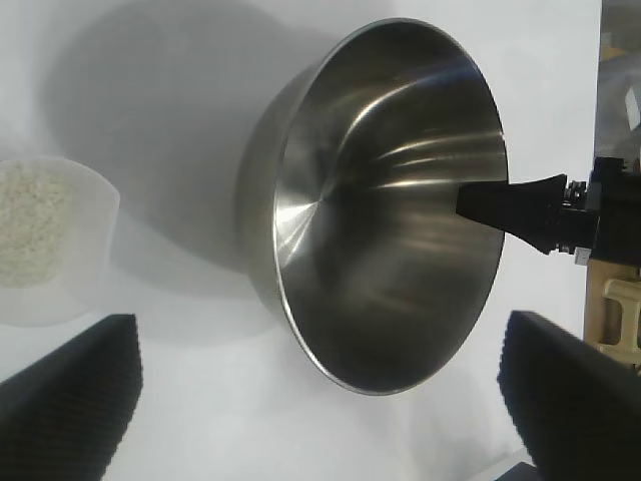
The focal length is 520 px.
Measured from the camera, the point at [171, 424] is 13 in away.
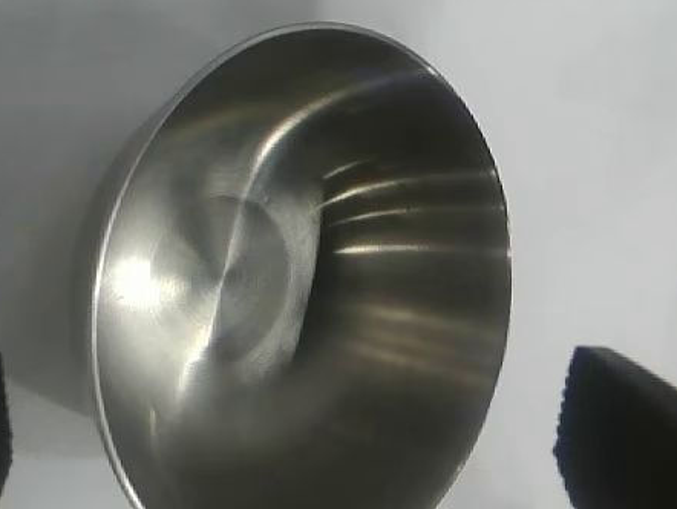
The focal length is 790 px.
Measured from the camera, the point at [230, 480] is 13 in away.
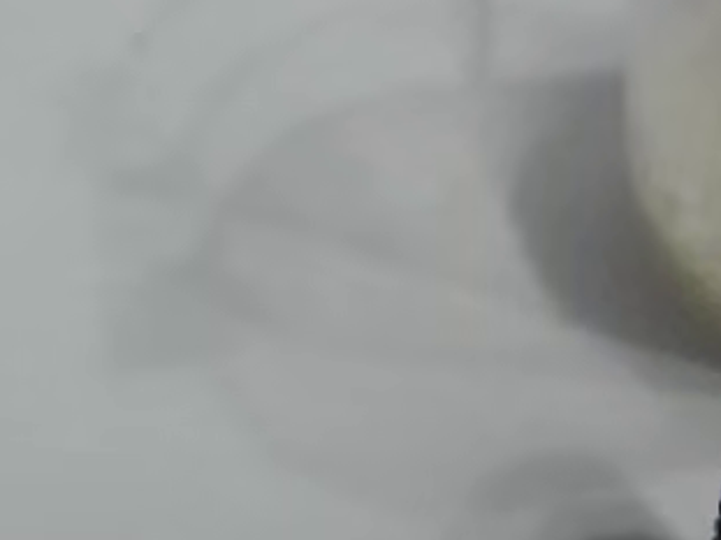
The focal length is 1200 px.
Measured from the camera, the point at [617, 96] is 7 in away.
